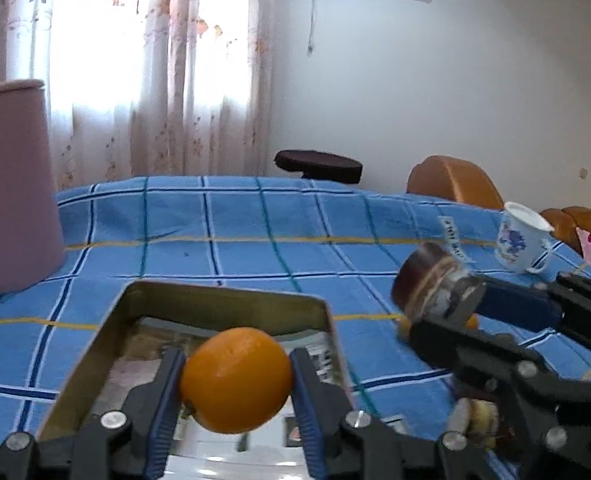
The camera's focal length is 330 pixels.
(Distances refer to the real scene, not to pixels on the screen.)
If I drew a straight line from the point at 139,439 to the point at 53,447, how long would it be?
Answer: 24 mm
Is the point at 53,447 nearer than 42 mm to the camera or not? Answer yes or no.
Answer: no
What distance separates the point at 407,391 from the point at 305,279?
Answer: 164 mm
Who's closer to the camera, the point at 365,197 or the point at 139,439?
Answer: the point at 139,439
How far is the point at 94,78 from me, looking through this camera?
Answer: 915 mm
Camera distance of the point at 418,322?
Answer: 111 mm
